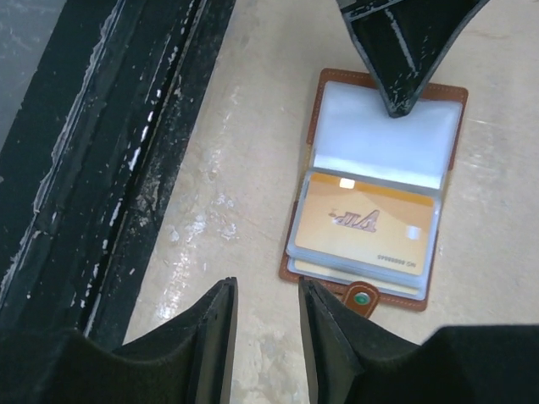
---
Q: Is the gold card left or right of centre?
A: right
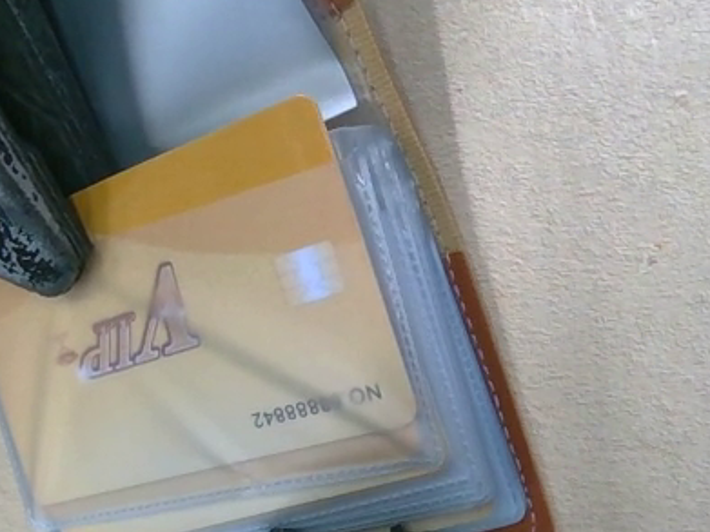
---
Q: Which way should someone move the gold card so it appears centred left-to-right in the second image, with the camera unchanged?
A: right
